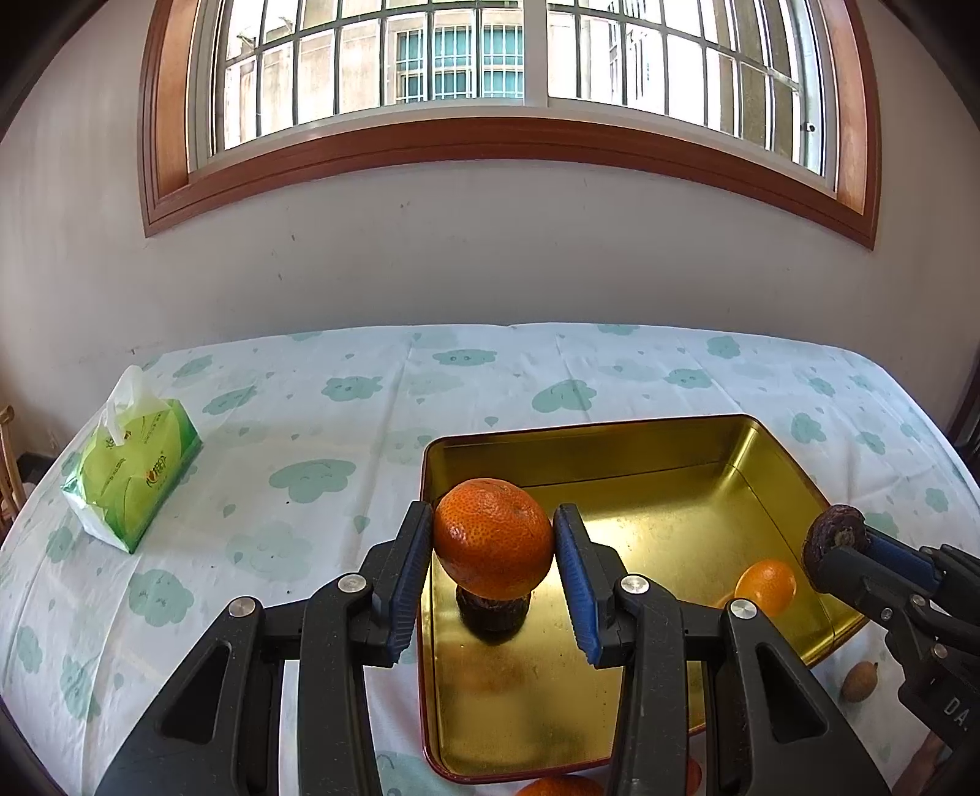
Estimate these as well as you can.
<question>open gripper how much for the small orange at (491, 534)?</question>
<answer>0.040 meters.</answer>
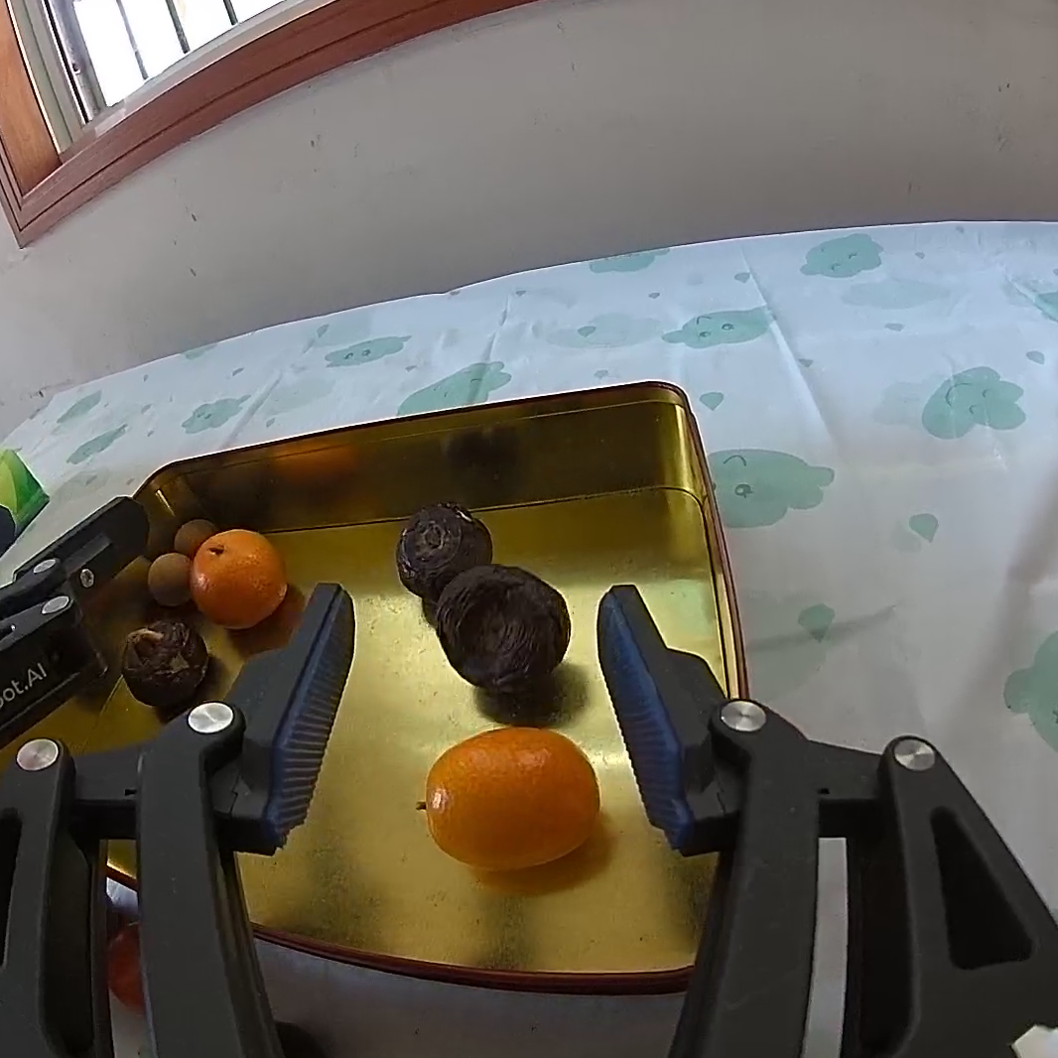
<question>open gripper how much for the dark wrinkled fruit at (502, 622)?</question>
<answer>0.038 meters.</answer>
